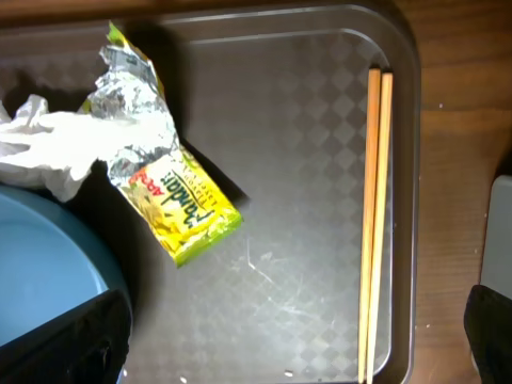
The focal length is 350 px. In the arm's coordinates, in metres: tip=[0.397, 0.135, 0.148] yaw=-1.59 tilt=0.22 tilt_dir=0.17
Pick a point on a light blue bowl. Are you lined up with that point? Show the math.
Light blue bowl: pixel (32, 265)
Where the gripper would land: (299, 191)
Error right in the image ~ -0.213 m
Error up in the image ~ -0.063 m
Image right, in the arm's axes = (cos(yaw), sin(yaw)) = (cos(-1.59), sin(-1.59)) = (-0.019, -1.000)
Image up, in the arm's axes = (-sin(yaw), cos(yaw)) = (1.000, -0.019)
Move = error right * image right + error up * image up = -0.213 * (-0.019, -1.000) + (-0.063) * (1.000, -0.019) = (-0.059, 0.214) m
Target = tip + move = (0.397, 0.135) + (-0.059, 0.214) = (0.338, 0.349) m
Distance to move = sqrt((-0.059)**2 + 0.214**2) = 0.222 m
Lined up (within 0.02 m)? 0.222 >= 0.02, so no
